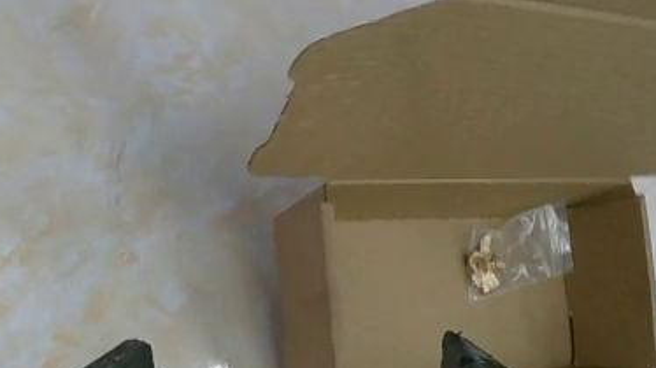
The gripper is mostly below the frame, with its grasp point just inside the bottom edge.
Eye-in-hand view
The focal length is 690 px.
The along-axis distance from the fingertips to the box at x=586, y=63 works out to 5.3 inches.
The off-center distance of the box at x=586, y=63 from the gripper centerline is 4.1 inches to the right.
